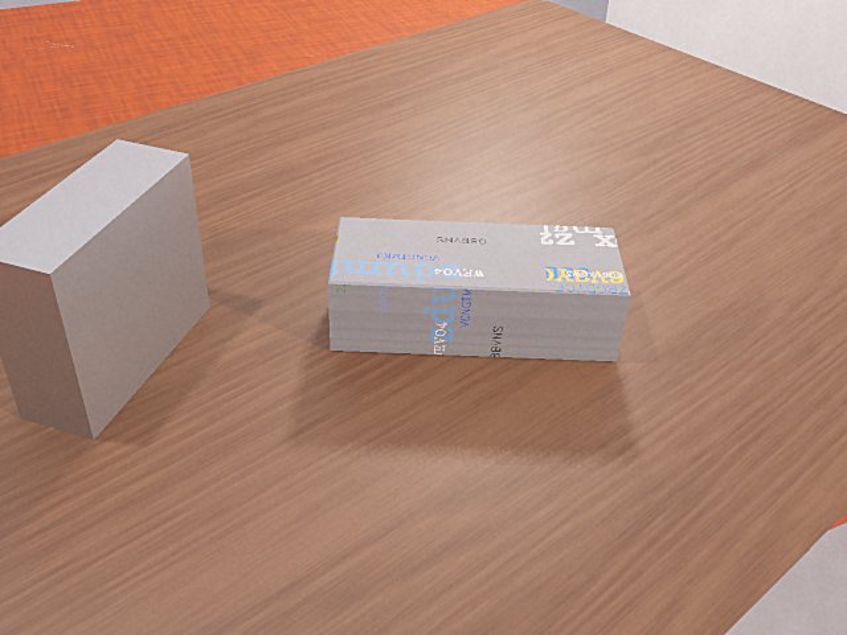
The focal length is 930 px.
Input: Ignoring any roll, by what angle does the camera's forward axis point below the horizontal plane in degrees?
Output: Around 38 degrees
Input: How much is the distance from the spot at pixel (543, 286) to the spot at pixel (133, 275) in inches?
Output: Around 5.7 in
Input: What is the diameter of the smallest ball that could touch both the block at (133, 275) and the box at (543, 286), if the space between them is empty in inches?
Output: Around 2.0 in
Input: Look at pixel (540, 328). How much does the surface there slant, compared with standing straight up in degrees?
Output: Around 0 degrees
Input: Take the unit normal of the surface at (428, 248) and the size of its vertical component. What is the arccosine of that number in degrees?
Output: Around 0 degrees
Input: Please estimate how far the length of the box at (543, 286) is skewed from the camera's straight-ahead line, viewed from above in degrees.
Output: Around 90 degrees
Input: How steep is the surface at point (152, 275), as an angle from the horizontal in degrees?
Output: Around 90 degrees
